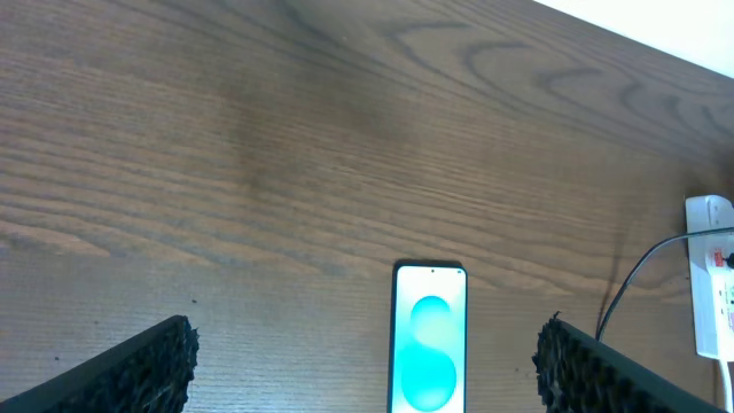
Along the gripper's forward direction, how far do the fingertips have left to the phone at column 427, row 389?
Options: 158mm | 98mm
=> 158mm
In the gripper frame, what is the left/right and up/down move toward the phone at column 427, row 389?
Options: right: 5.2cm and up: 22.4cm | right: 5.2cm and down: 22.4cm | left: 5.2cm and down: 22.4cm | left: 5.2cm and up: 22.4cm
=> right: 5.2cm and down: 22.4cm
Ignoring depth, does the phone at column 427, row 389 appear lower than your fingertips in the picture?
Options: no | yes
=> yes
